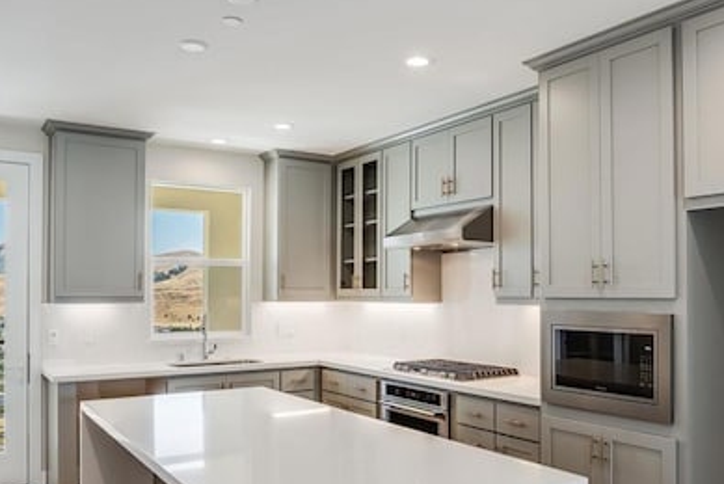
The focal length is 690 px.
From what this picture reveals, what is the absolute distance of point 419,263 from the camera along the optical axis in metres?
4.93

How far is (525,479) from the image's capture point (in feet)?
6.14

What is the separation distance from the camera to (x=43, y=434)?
194 inches

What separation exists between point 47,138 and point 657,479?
4486 mm

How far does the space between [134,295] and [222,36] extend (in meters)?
2.47

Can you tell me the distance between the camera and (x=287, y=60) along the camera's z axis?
354 centimetres

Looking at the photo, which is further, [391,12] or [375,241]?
[375,241]

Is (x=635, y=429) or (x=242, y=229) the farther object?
(x=242, y=229)

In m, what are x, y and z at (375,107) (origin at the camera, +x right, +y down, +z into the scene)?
(0.09, -0.83, 4.34)

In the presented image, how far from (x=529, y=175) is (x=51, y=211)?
3.24 metres

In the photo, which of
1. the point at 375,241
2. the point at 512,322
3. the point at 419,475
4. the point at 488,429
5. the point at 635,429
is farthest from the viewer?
the point at 375,241

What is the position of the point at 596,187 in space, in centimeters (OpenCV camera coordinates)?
(107, -25, 309)

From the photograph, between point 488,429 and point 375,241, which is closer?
point 488,429

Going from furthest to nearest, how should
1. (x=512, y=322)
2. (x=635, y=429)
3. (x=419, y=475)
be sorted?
1. (x=512, y=322)
2. (x=635, y=429)
3. (x=419, y=475)

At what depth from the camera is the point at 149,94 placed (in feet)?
13.7

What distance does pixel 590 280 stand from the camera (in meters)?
3.08

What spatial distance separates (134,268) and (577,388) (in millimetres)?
3333

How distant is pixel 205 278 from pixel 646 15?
3973 millimetres

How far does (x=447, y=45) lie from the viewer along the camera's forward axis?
10.7 ft

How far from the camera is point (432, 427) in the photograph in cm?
405

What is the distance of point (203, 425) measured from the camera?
2.70 m

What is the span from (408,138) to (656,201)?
2.35 metres

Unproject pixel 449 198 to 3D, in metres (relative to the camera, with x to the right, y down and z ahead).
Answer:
(0.58, -0.28, 4.50)
